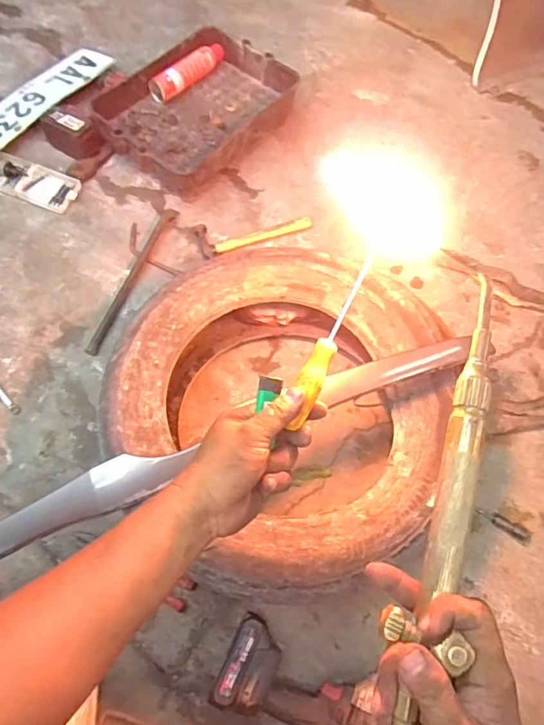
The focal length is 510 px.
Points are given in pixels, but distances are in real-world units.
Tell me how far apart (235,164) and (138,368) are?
60.1 centimetres

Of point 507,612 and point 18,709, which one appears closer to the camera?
point 18,709

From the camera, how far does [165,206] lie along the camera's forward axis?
108.5cm

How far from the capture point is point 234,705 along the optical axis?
63.7 centimetres

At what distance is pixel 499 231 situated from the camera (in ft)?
3.55

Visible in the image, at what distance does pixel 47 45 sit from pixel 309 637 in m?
1.52

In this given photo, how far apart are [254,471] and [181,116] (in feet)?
3.18

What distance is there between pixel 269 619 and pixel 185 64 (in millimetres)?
1143

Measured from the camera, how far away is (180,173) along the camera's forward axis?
1.03 metres

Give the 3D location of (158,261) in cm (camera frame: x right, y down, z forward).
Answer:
(-22.8, -20.3, 101.5)

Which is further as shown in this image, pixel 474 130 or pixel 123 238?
pixel 474 130

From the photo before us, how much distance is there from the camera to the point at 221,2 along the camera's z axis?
1.42m

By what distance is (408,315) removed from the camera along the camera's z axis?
811 mm

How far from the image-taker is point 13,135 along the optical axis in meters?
1.13

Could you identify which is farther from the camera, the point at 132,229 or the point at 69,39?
the point at 69,39

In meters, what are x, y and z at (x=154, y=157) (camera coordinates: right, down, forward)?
(-0.236, -0.411, 1.012)

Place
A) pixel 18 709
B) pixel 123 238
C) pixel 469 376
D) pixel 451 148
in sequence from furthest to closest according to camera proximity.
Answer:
pixel 451 148, pixel 123 238, pixel 469 376, pixel 18 709

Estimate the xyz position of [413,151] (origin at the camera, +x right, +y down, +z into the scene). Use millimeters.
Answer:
(329, -492, 1177)

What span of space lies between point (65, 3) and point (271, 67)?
27.68 inches

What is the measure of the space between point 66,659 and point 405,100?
134.7 cm

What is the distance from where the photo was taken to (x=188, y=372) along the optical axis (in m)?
0.89

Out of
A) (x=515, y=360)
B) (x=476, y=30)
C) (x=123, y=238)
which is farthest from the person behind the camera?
(x=476, y=30)

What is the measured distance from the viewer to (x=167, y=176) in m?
1.05
